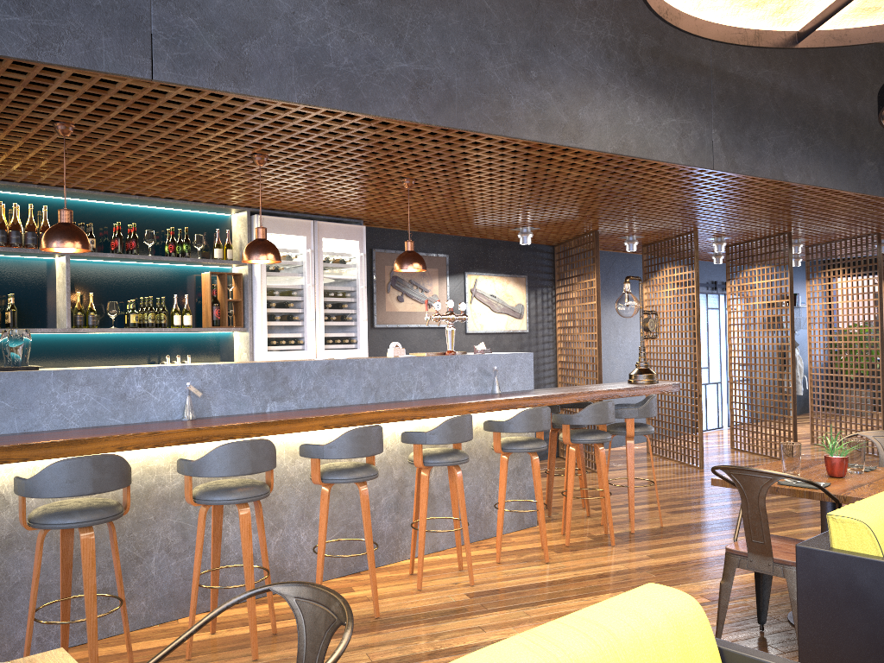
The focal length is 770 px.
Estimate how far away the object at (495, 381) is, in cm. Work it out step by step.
Edges: (494, 366), (498, 393)
Physical size ≈ 21.1 cm
Size in pixels = √((498 − 494)² + (393 − 366)²) = 27 px
Depth = focal length × physical size ÷ size in pixels = 770 × 21.1 ÷ 27 = 601.7 cm
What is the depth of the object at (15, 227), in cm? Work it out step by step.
Edges: (15, 203), (15, 247)
Physical size ≈ 32.0 cm
Size in pixels = 247 − 203 = 44 px
Depth = focal length × physical size ÷ size in pixels = 770 × 32.0 ÷ 44 = 560.0 cm
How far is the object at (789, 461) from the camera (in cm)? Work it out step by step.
Edges: (791, 441), (790, 474)
Physical size ≈ 16.9 cm
Size in pixels = √((791 − 790)² + (474 − 441)²) = 33 px
Depth = focal length × physical size ÷ size in pixels = 770 × 16.9 ÷ 33 = 394.3 cm
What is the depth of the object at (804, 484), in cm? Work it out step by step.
Edges: (778, 481), (830, 485)
Physical size ≈ 25.6 cm
Size in pixels = √((830 − 778)² + (485 − 481)²) = 52 px
Depth = focal length × physical size ÷ size in pixels = 770 × 25.6 ÷ 52 = 379.1 cm
